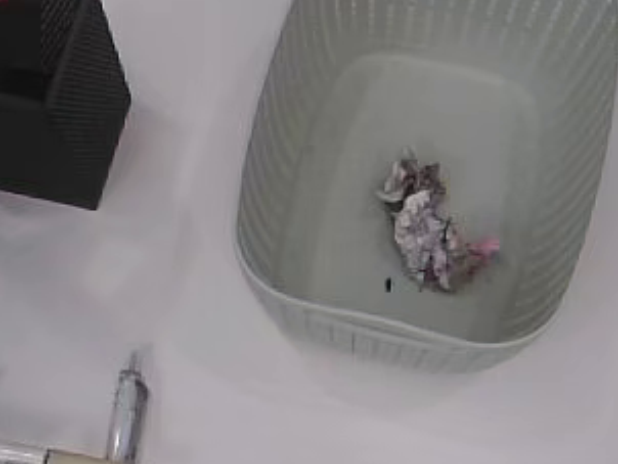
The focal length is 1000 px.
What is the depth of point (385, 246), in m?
0.53
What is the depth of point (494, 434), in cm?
49.9
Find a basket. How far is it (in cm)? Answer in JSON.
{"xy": [473, 58], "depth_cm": 55.6}
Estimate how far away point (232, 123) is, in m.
0.56
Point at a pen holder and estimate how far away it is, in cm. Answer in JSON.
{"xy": [37, 133], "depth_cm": 46.2}
